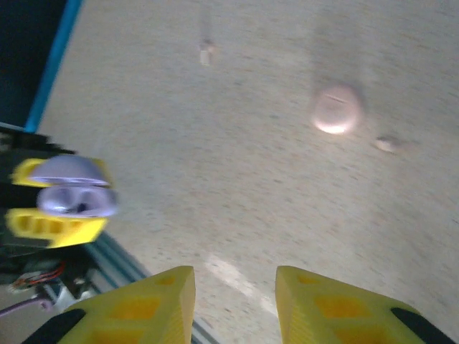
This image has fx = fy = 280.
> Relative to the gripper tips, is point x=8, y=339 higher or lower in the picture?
lower
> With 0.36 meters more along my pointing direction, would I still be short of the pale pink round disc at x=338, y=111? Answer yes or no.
no
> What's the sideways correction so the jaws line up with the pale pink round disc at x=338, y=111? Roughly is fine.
0.10 meters right
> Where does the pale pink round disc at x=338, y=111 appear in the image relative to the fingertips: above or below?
above
